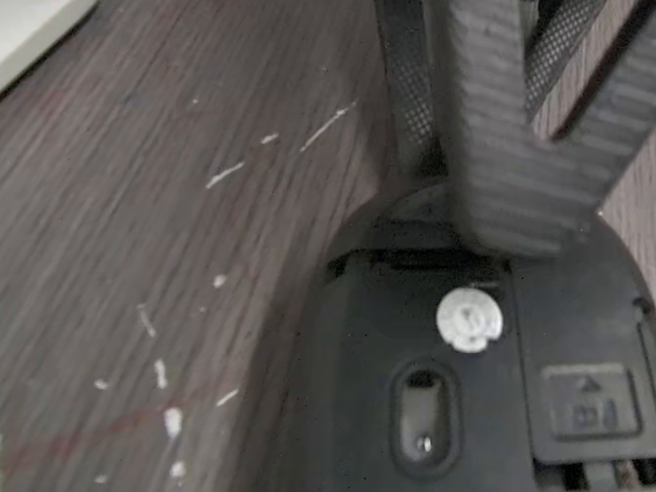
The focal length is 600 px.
### Does point (648, 421) or point (320, 94) sit farther from the camera?
point (320, 94)

### How far does point (434, 306) sit from the black oval mouse at pixel (482, 431)?
0.018 m

### Of point (289, 305) and the black oval mouse at pixel (482, 431), which is a longer way from the camera?
point (289, 305)

